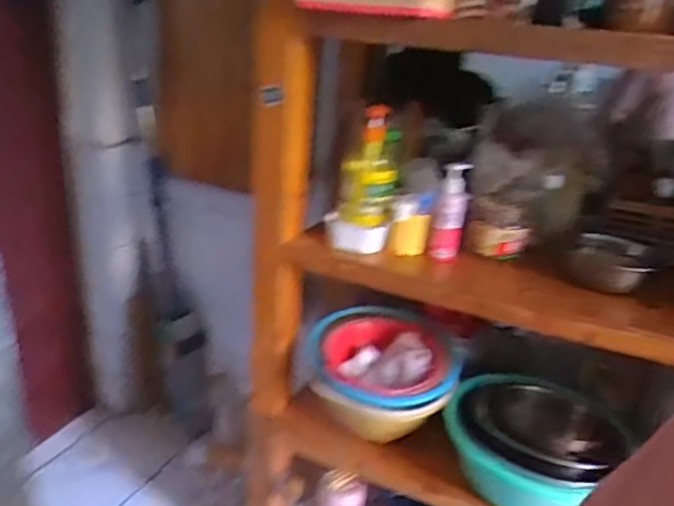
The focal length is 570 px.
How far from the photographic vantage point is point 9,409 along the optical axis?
0.248 m

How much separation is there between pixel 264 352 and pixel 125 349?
0.758m

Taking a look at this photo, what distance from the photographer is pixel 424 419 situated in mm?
1032

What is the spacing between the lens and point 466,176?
0.981 metres

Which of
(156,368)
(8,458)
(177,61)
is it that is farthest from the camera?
(156,368)

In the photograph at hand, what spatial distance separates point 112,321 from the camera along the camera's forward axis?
1.684 meters

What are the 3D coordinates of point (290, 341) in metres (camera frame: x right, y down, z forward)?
(-0.094, 0.178, 1.136)

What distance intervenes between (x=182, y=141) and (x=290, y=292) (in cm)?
61.7

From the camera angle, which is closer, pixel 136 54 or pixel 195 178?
pixel 136 54

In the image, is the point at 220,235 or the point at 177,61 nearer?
the point at 177,61

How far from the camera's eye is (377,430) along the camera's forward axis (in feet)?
3.409

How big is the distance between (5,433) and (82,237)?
1449mm

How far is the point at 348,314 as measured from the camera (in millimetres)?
1192

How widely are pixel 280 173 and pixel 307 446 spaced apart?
0.511m

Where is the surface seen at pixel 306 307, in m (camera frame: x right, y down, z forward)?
(-0.068, 0.122, 1.267)

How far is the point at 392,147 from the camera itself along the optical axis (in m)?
0.982

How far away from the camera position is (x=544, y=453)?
3.057 ft

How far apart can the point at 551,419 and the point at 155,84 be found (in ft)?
3.803

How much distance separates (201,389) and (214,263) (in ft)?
1.315

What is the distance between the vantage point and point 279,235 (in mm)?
1096

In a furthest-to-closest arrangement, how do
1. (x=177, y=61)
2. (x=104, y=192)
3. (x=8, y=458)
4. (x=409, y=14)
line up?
(x=104, y=192) → (x=177, y=61) → (x=409, y=14) → (x=8, y=458)

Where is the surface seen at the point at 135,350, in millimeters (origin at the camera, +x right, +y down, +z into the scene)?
(-613, 298, 1726)

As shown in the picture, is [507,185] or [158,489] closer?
[507,185]
